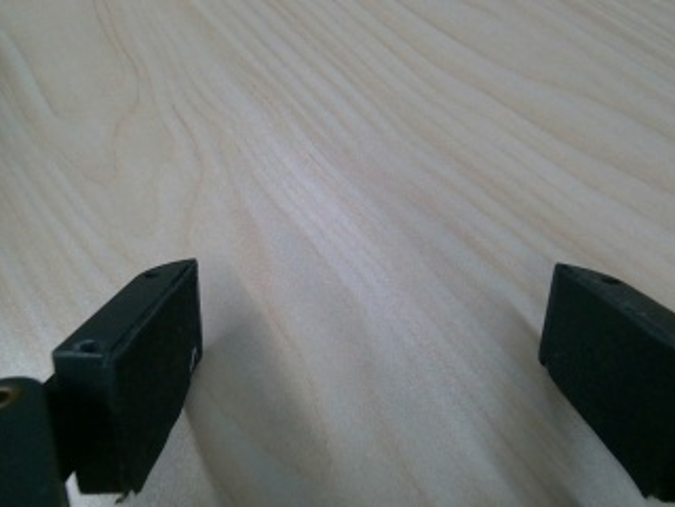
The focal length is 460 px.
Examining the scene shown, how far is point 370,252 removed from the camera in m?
0.117

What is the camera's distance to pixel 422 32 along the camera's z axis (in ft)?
0.526

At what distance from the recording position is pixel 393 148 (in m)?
0.134

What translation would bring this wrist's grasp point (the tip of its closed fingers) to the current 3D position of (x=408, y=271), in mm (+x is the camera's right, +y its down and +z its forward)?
(11, -2, 1)

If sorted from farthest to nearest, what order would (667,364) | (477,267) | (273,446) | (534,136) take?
1. (534,136)
2. (477,267)
3. (273,446)
4. (667,364)

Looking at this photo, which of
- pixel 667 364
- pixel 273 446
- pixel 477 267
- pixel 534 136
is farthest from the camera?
pixel 534 136

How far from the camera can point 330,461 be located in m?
0.092

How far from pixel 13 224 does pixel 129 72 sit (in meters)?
0.062

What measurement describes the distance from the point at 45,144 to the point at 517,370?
14.3cm

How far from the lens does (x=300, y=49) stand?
6.11 inches

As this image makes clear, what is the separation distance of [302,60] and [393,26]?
3.6 centimetres

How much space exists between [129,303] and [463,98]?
0.387 feet

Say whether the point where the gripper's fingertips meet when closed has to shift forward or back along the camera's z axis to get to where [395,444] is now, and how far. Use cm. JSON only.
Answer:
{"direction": "back", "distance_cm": 1.8}

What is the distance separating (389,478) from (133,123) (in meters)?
0.120

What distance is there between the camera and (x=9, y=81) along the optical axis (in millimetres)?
146

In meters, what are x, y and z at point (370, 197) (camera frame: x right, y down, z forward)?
(0.009, -0.015, 0.125)

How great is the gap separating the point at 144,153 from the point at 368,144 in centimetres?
6.5

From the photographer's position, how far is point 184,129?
13.6 cm

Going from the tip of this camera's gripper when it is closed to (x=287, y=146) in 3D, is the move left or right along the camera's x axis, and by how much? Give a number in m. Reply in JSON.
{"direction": "left", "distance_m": 0.021}

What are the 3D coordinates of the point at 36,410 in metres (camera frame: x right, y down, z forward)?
(-0.036, 0.019, 0.053)

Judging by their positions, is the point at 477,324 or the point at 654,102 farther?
the point at 654,102

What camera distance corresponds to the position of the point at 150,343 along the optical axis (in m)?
0.067

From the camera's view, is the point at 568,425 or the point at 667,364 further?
the point at 568,425

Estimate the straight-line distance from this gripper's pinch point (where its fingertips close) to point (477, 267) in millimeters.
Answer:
29

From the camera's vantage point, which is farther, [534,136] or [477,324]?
[534,136]

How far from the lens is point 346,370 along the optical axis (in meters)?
0.102

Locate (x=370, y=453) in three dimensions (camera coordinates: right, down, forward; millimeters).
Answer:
(7, 41, 93)
